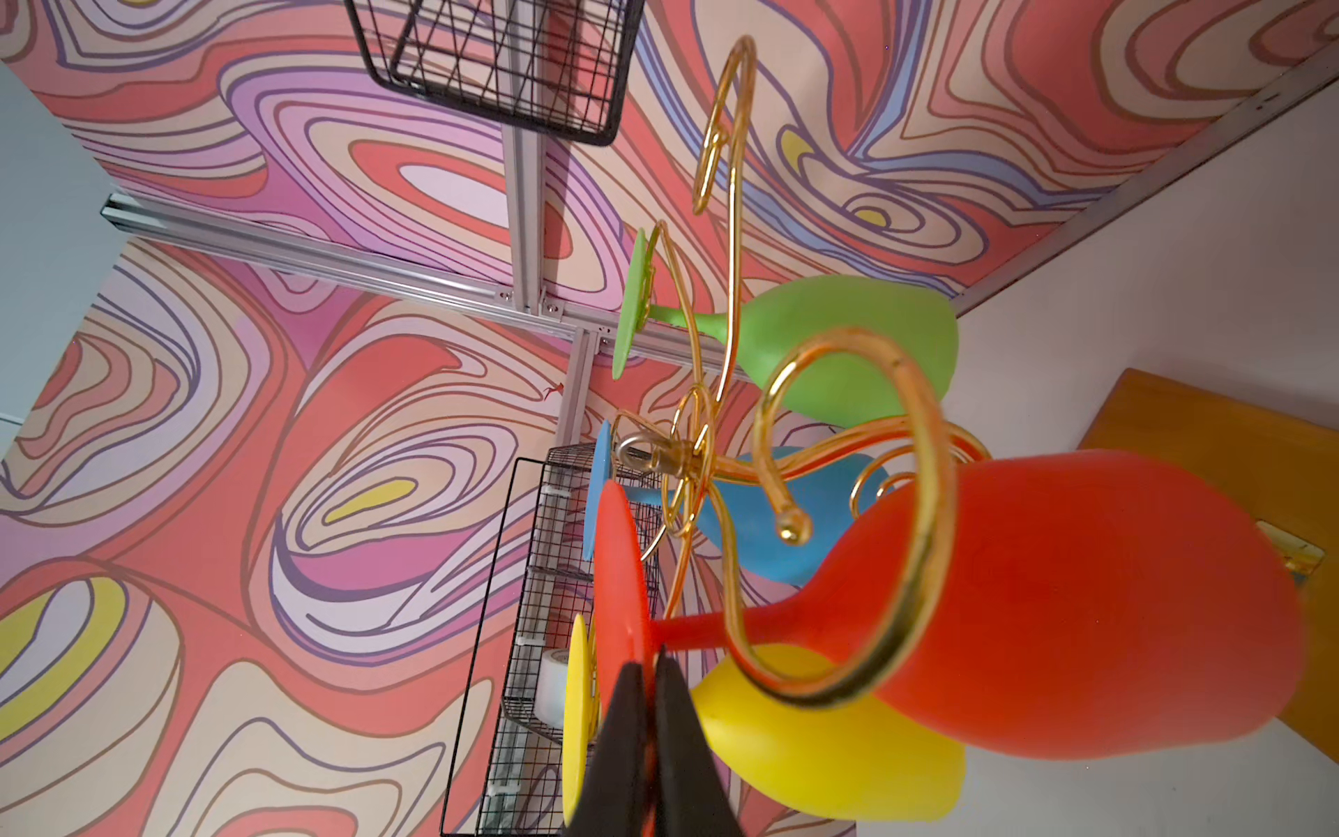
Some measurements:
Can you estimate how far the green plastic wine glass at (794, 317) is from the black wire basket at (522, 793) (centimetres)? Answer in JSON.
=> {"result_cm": 51.1}
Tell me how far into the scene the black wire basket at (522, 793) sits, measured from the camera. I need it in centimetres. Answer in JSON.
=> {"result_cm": 47.7}
